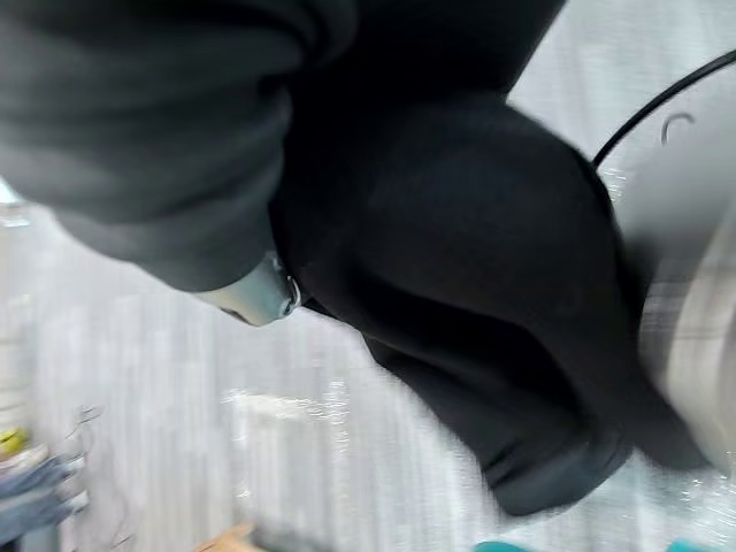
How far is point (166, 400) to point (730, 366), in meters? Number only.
1.269
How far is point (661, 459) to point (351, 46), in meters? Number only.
0.142
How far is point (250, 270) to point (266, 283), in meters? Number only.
0.007
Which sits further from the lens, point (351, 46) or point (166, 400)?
point (166, 400)
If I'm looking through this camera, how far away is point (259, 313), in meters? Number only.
0.096
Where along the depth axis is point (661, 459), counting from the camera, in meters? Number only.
0.105
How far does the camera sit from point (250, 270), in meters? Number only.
0.080
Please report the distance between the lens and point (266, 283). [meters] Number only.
0.086
